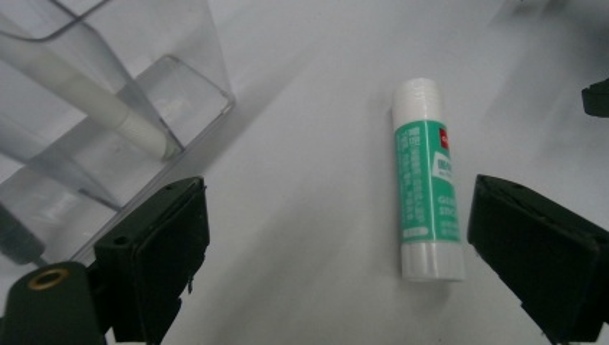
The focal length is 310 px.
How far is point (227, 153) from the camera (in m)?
0.168
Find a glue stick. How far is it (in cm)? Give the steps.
Position in the image: (430, 178)
Opposite edges: (397, 182), (453, 178)
Span in pixels = √((453 - 397)² + (182 - 178)²) = 56 px
Actual span ≈ 2.4 cm
Distance = focal length · actual span / span in pixels = 310 · 2.4 / 56 = 13.3 cm
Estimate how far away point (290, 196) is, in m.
0.159
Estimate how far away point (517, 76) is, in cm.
19.3
